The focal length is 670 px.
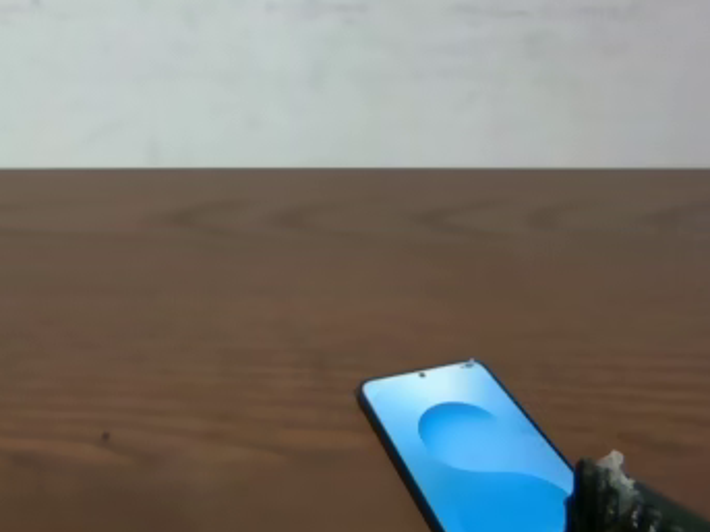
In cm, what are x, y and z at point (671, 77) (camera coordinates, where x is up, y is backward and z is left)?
(16.7, -64.0, -27.6)

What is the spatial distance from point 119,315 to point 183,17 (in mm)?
267

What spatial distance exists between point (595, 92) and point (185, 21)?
365 millimetres

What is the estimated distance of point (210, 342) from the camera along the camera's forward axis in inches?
15.20

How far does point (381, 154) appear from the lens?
0.624 metres

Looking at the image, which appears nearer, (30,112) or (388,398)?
(388,398)

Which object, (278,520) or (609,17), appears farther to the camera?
(609,17)

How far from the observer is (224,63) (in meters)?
0.555

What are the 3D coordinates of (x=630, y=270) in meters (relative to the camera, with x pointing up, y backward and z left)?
(-0.003, -0.507, -0.191)

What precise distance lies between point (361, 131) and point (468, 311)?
236 millimetres

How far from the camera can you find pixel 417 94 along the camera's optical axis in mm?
602

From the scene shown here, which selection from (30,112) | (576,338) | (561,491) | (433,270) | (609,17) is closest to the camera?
(561,491)

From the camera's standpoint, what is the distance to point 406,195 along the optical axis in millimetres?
584

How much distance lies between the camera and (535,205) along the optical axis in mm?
584

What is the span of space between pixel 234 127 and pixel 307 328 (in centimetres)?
25.0

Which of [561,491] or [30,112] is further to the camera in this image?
[30,112]

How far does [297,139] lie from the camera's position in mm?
601

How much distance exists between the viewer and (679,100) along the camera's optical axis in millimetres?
654

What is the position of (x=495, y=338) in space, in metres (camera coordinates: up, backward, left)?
(-0.043, -0.418, -0.082)

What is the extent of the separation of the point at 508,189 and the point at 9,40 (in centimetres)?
43.8

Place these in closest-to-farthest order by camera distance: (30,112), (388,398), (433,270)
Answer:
(388,398)
(433,270)
(30,112)

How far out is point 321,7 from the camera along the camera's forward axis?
0.549 metres

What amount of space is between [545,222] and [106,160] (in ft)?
1.232
